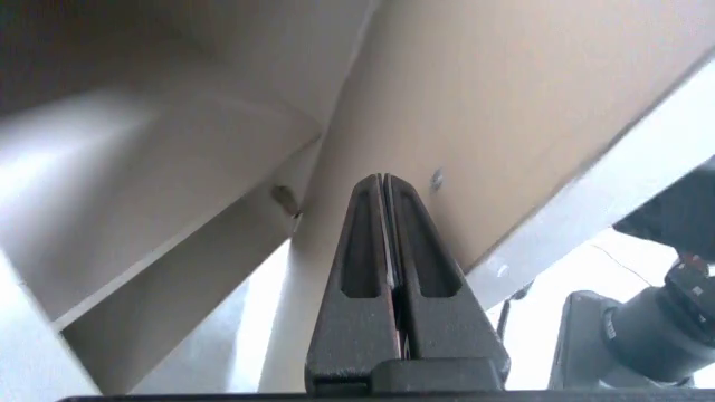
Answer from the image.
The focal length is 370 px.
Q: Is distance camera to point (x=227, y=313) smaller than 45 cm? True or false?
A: False.
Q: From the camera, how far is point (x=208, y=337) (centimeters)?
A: Approximately 64.0 cm.
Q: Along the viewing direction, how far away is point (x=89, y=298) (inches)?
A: Approximately 10.5 in.
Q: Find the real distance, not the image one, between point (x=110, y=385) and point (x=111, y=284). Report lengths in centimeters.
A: Approximately 26.7 cm.
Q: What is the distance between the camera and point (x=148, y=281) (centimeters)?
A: Approximately 53.9 cm.
